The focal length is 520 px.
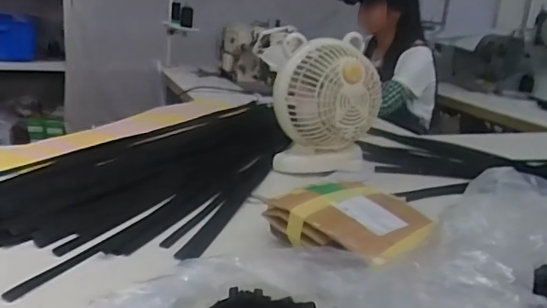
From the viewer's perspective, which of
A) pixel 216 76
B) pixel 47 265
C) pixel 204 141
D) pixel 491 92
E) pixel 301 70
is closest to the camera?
pixel 47 265

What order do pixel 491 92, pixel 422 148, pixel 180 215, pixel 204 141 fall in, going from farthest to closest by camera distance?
pixel 491 92, pixel 422 148, pixel 204 141, pixel 180 215

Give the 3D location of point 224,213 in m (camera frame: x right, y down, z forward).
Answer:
(-0.079, 0.096, 0.846)

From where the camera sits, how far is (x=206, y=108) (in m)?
1.57

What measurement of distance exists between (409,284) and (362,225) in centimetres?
19.2

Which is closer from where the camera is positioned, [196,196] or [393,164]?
[196,196]

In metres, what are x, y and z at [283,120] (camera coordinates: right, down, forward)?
(0.019, -0.067, 1.052)

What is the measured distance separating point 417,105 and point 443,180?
834 mm

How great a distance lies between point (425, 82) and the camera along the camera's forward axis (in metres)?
1.92

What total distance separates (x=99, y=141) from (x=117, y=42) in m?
1.65

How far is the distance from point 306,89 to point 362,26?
1216mm

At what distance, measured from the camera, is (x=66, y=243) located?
27.71 inches

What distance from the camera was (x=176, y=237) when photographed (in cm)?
75.4

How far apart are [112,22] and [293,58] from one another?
6.134 ft

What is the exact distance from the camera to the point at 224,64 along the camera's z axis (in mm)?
2216

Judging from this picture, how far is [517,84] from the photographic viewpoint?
2493 mm

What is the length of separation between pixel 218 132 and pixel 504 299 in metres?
0.97

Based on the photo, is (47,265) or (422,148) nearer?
(47,265)

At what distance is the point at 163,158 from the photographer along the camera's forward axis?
107.0 centimetres

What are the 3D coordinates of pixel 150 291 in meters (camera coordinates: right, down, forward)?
(-0.122, 0.135, 0.515)

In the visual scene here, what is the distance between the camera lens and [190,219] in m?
0.81

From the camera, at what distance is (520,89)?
8.068ft
